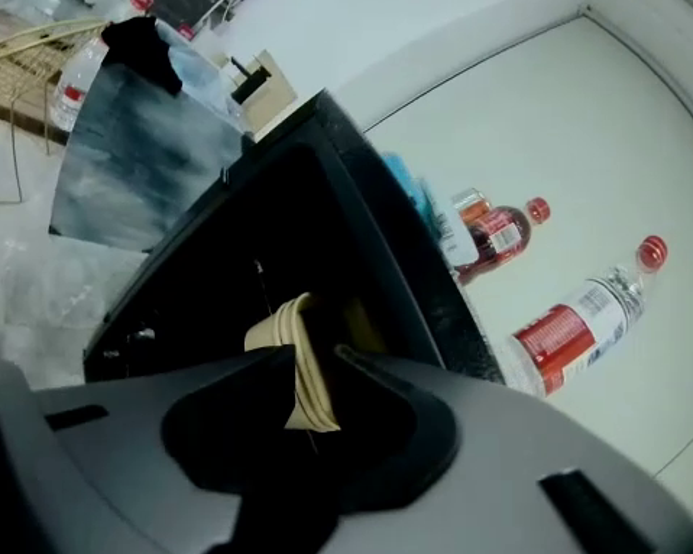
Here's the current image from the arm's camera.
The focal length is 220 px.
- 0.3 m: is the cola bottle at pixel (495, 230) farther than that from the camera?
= No
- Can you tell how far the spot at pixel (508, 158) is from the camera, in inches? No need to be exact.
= 22
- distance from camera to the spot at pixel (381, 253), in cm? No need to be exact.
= 10
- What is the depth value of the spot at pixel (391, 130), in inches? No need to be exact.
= 28
